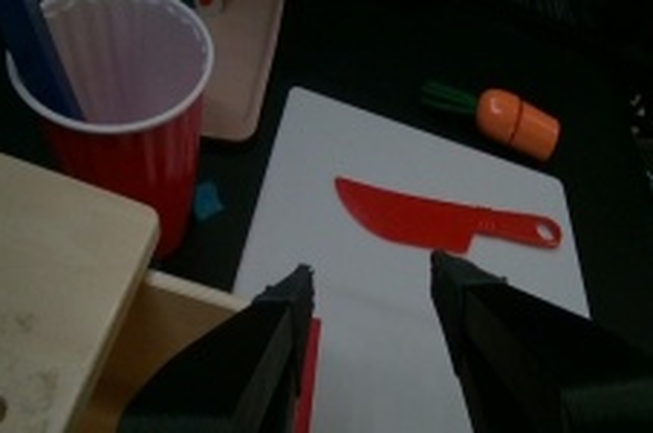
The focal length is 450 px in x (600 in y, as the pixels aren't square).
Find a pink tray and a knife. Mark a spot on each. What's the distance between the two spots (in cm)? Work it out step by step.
Pink tray: pixel (247, 33), depth: about 38.2 cm
Knife: pixel (388, 215), depth: about 30.8 cm
Difference in the image plane: about 16.4 cm
Depth difference = 38.2 - 30.8 = 7.4 cm
Distance = sqrt(difference in the image plane^2 + depth difference^2) = sqrt(16.4^2 + 7.4^2) = 18.0 cm
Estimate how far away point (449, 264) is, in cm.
13.3
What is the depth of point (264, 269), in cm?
26.5
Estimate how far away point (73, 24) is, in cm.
22.0
